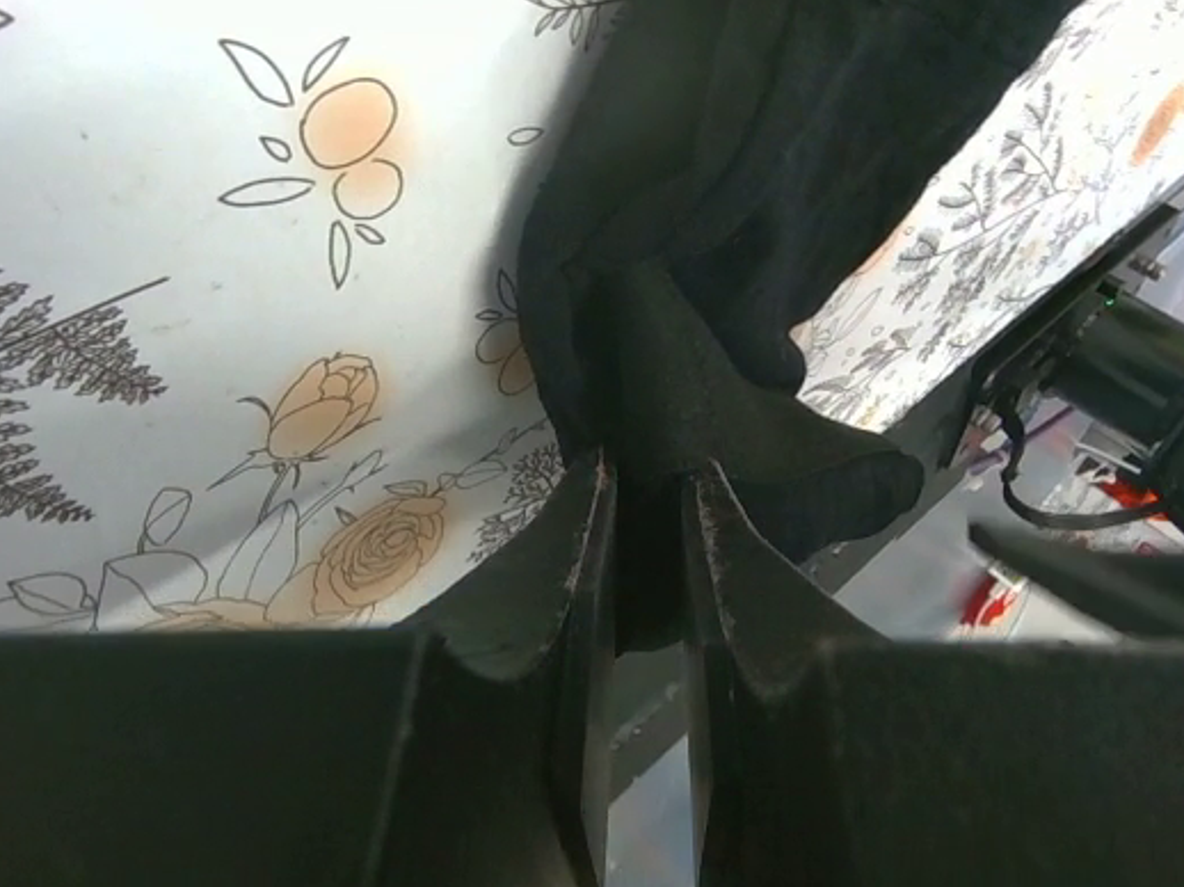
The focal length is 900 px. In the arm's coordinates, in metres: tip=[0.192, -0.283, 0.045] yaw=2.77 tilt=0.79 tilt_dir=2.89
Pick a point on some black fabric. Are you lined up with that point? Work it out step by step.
Black fabric: pixel (844, 1)
Going straight down, the gripper lands at: (533, 379)
Offset right in the image ≈ 0.042 m
Offset up in the image ≈ 0.067 m
Image right, in the arm's axes = (cos(yaw), sin(yaw)) = (cos(2.77), sin(2.77)) = (-0.932, 0.363)
Image up, in the arm's axes = (-sin(yaw), cos(yaw)) = (-0.363, -0.932)
Move = offset right × image right + offset up × image up = 0.042 × (-0.932, 0.363) + 0.067 × (-0.363, -0.932) = (-0.063, -0.047) m
New position = tip + move = (0.192, -0.283) + (-0.063, -0.047) = (0.129, -0.330) m
Distance to move = √((-0.063)² + (-0.047)²) = 0.079 m
Lined up (within 0.02 m)? 0.079 ≥ 0.02, so no
